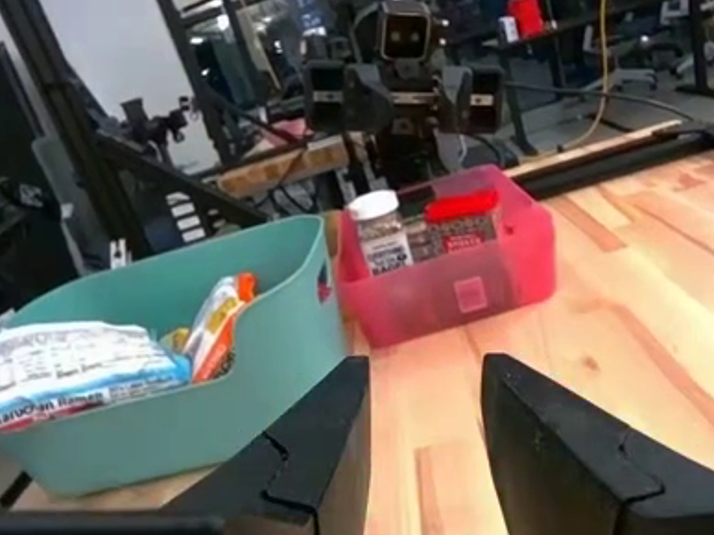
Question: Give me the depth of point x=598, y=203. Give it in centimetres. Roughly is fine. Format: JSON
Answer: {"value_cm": 67}

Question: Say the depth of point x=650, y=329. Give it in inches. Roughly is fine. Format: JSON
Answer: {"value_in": 16}

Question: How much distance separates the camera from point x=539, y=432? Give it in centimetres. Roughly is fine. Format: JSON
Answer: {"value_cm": 8}

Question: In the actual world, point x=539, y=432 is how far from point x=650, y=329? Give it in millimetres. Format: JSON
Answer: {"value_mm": 380}

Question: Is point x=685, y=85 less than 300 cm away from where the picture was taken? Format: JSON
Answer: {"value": false}

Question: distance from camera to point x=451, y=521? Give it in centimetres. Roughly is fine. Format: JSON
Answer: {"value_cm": 31}

